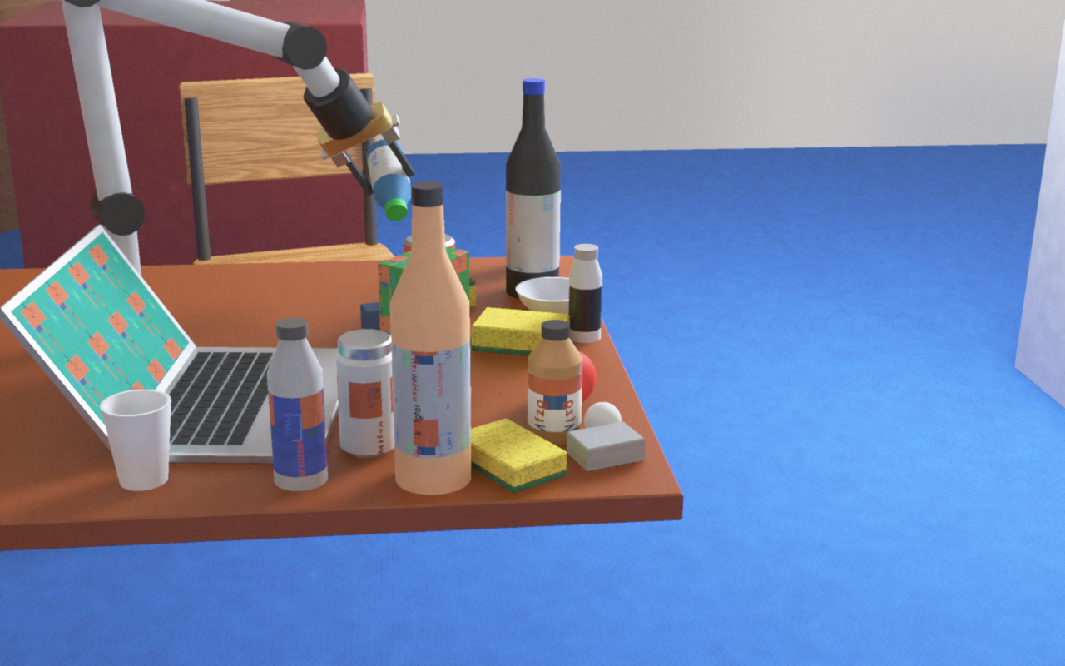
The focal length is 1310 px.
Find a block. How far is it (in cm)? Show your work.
Position in the image: (606, 446)
Opposite edges: (568, 453), (644, 439)
Span in the image = √((644 − 568)² + (453 − 439)²) = 77 px
True span ≈ 8.0 cm
Distance = focal length × true span ÷ span in the image = 1310 × 8.0 ÷ 77 = 136.1 cm
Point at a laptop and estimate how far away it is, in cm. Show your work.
Position in the image: (144, 347)
Opposite edges: (28, 284), (272, 455)
Span in the image = √((272 − 28)² + (455 − 284)²) = 298 px
True span ≈ 31.1 cm
Distance = focal length × true span ÷ span in the image = 1310 × 31.1 ÷ 298 = 136.7 cm
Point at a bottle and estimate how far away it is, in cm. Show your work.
Position in the image: (554, 384)
Opposite edges: (527, 381), (581, 382)
Span in the image = √((581 − 527)² + (382 − 381)²) = 54 px
True span ≈ 5.6 cm
Distance = focal length × true span ÷ span in the image = 1310 × 5.6 ÷ 54 = 135.9 cm
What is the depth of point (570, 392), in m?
1.38
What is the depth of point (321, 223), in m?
3.28
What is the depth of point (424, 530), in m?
1.27
